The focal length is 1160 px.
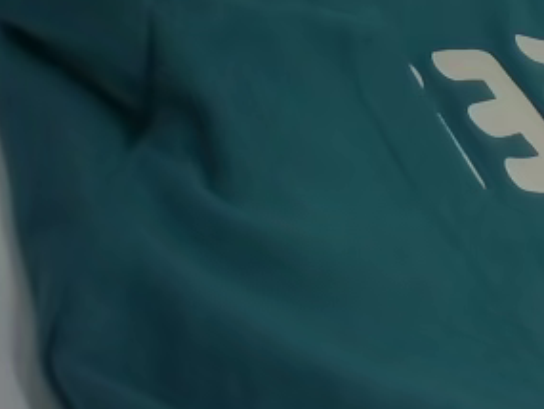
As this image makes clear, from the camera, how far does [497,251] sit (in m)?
0.30

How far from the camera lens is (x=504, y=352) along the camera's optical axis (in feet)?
0.90

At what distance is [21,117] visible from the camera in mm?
250

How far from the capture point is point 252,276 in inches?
9.72

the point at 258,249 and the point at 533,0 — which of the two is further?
the point at 533,0

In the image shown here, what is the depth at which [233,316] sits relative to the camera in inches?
9.21

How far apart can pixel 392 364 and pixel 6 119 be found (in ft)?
0.32

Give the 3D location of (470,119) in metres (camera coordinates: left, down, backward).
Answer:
(-0.057, -0.024, -0.329)

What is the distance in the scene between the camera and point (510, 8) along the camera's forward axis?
1.246 ft

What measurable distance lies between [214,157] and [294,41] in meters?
0.05

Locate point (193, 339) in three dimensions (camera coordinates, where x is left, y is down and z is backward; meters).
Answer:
(0.015, 0.026, -0.227)

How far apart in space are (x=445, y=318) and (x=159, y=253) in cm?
7.5

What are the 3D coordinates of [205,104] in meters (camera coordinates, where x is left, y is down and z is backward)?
(0.015, -0.023, -0.262)

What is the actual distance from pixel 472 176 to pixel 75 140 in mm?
116

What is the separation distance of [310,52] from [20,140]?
0.271 feet

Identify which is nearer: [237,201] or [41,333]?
[41,333]

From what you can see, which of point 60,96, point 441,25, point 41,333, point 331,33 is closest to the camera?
point 41,333

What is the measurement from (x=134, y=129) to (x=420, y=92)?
95 millimetres

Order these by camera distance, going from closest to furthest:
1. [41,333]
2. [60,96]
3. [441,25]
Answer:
[41,333], [60,96], [441,25]

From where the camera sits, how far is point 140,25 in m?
0.26

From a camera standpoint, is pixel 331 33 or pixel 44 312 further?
pixel 331 33

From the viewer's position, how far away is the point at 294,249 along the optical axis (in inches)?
10.12

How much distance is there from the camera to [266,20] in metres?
0.29
